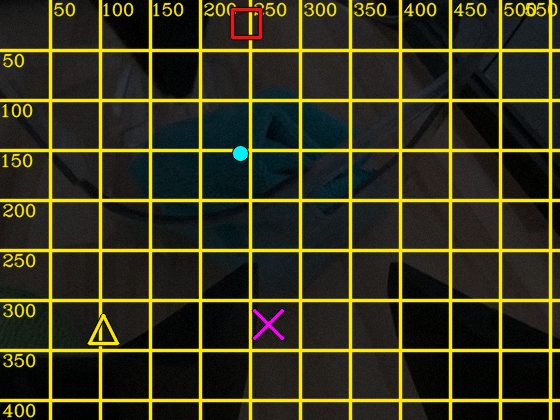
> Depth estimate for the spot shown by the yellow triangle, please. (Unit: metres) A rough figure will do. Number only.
0.18
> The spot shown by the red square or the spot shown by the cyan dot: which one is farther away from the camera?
spot shown by the red square
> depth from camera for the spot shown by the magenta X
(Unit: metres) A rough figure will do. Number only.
0.18
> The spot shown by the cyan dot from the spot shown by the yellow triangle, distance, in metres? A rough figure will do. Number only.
0.11
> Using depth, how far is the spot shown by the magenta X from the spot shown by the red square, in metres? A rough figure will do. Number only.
0.29
